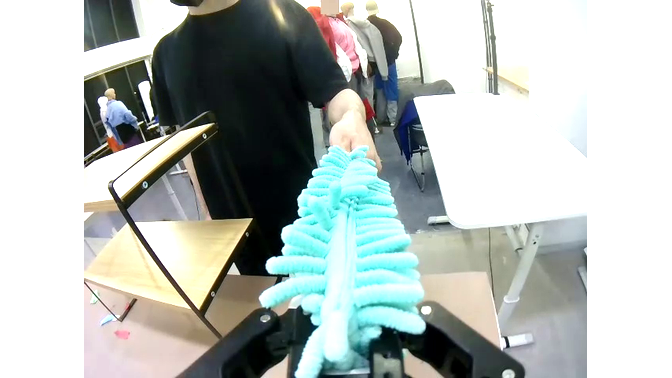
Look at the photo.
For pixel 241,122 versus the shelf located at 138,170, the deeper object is pixel 241,122.
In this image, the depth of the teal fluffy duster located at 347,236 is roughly 11.9 centimetres.
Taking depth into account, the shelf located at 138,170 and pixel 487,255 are 171.7 centimetres apart.
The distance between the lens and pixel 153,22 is 439.5 centimetres.
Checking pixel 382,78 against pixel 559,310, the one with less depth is pixel 559,310.
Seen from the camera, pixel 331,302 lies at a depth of 8.8 centimetres.
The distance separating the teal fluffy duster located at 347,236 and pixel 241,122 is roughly 51.6 centimetres.
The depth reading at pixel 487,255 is 149.8 centimetres.
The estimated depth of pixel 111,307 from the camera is 54.9 centimetres.
